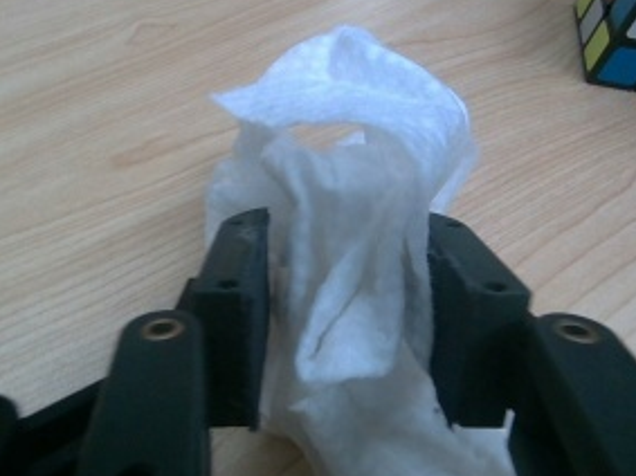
Depth-wise, pixel (531, 342) or pixel (221, 474): which comes first? -> pixel (531, 342)
In this picture, how far from the camera is pixel (120, 194)? -> 14.8 cm
Depth to pixel (362, 472), please. -> 9.1 cm
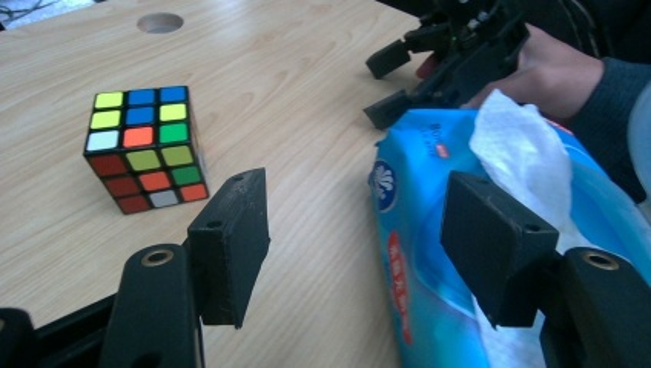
Depth-wise, the scrambled colour cube at (142, 151) or pixel (343, 109): which comes first? -> the scrambled colour cube at (142, 151)
In this picture, how far from the camera is the white wipe at (521, 151)? -> 16.5 cm
Depth to pixel (346, 157), please. -> 27.1 cm
